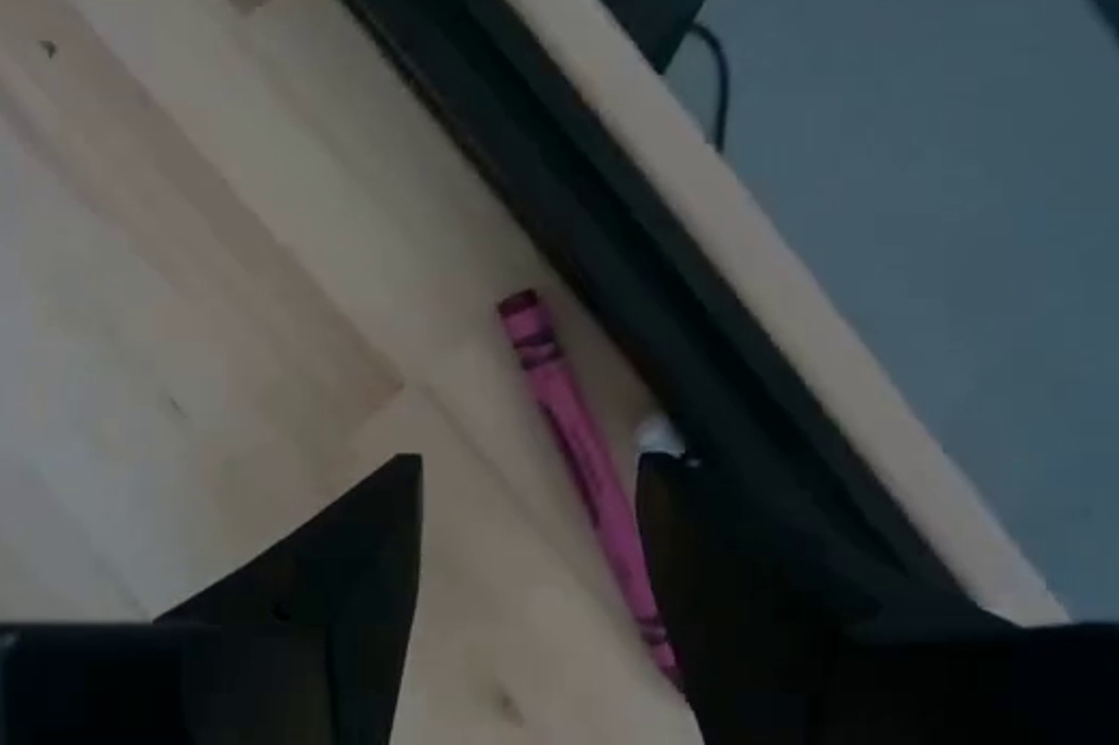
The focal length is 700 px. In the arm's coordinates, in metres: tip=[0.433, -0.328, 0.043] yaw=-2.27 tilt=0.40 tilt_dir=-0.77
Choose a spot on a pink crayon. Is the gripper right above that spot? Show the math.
Pink crayon: pixel (574, 445)
Where the gripper would land: (515, 456)
Offset right in the picture ≈ 0.012 m
Offset up in the picture ≈ 0.002 m
Picture right, in the arm's axes = (cos(yaw), sin(yaw)) = (cos(-2.27), sin(-2.27)) = (-0.644, -0.765)
Picture up, in the arm's axes = (-sin(yaw), cos(yaw)) = (0.765, -0.644)
Move = offset right * picture right + offset up * picture up = 0.012 * (-0.644, -0.765) + 0.002 * (0.765, -0.644) = (-0.006, -0.010) m
Target = tip + move = (0.433, -0.328) + (-0.006, -0.010) = (0.427, -0.338) m
Distance to move = sqrt((-0.006)^2 + (-0.010)^2) = 0.012 m
Lined up (within 0.02 m)? 0.012 < 0.02, so yes
